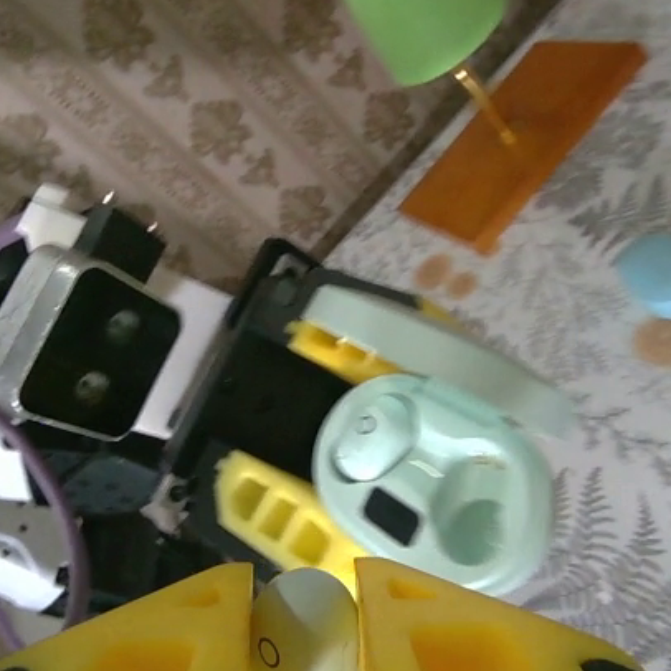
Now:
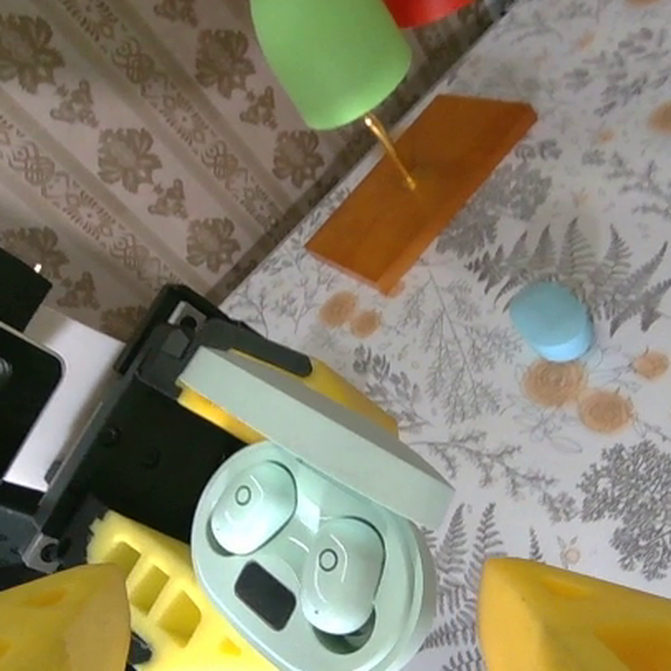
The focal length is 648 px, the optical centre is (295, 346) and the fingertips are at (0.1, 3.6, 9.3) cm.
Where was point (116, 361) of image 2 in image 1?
[225, 315]
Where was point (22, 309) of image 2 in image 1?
[142, 268]
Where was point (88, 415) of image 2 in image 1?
[204, 366]
